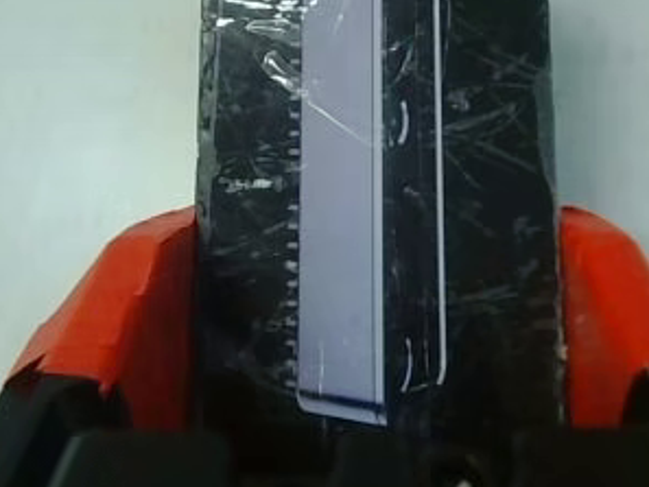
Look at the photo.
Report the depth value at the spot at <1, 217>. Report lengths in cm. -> Approx. 15.7 centimeters
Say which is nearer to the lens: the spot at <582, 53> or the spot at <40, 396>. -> The spot at <40, 396>
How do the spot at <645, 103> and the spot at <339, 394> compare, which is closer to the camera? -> The spot at <339, 394>
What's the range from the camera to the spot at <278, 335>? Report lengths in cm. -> Approx. 10.6 centimeters
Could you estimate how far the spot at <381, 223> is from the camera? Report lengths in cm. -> Approx. 10.5 centimeters
